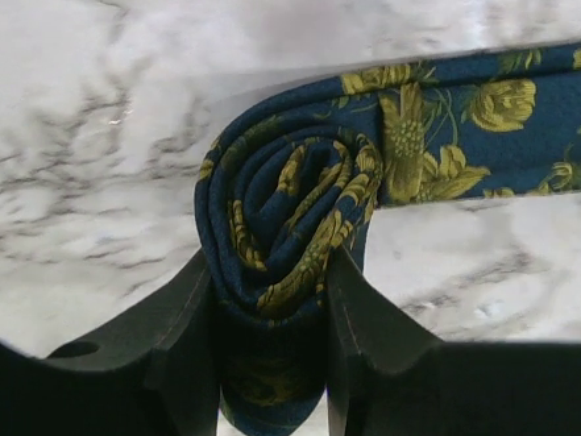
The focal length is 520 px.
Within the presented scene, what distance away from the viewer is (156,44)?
0.161 m

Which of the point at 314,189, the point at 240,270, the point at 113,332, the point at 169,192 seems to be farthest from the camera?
the point at 169,192

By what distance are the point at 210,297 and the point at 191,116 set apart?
88 millimetres

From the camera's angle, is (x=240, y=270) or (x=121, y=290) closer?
(x=240, y=270)

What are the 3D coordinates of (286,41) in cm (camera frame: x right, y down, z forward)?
(-0.1, -5.7, 16.5)

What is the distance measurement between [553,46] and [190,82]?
124 millimetres

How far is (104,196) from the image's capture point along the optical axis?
0.622 feet

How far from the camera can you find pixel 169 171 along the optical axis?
187mm

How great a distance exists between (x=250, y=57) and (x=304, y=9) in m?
0.023

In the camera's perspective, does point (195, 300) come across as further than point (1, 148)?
No

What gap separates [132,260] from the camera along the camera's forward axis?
0.676ft

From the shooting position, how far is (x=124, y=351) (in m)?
0.073

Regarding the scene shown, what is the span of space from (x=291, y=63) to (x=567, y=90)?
0.309 feet

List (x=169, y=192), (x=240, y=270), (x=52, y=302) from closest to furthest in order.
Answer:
(x=240, y=270), (x=169, y=192), (x=52, y=302)

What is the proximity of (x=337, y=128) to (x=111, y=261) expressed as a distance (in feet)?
0.352

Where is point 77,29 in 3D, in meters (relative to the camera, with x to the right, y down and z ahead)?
(-0.066, -0.058, 0.157)

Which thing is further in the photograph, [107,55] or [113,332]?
[107,55]

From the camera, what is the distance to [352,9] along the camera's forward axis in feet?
0.529

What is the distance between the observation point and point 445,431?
3.2 centimetres

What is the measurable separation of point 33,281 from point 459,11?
18.8cm

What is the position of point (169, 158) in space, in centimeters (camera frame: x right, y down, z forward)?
(-4.3, -2.1, 18.4)

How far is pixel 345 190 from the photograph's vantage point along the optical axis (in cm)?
13.9

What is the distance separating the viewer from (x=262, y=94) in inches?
6.85
